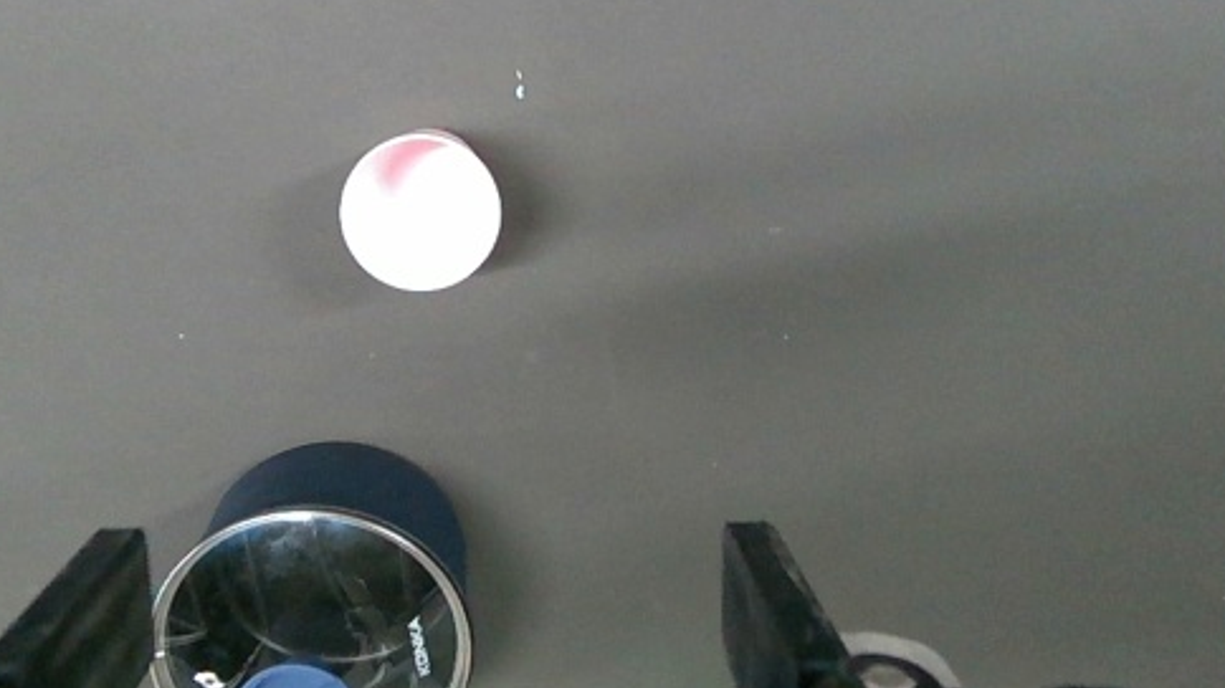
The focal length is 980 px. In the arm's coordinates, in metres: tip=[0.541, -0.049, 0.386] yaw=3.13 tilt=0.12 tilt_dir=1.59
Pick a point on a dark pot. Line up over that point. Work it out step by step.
Dark pot: at (320, 615)
Going straight down, the gripper lands at: (477, 211)
Error right in the picture ≈ -0.087 m
Error up in the picture ≈ -0.212 m
Picture right, in the arm's axes = (cos(yaw), sin(yaw)) = (cos(3.13), sin(3.13)) = (-1.000, 0.012)
Picture up, in the arm's axes = (-sin(yaw), cos(yaw)) = (-0.012, -1.000)
Move = error right · picture right + error up · picture up = -0.087 · (-1.000, 0.012) + (-0.212) · (-0.012, -1.000) = (0.090, 0.211) m
New position = tip + move = (0.541, -0.049) + (0.090, 0.211) = (0.631, 0.162) m
Length of the move = √(0.090² + 0.211²) = 0.229 m
Lined up already (within 0.02 m)? 0.229 ≥ 0.02, so no
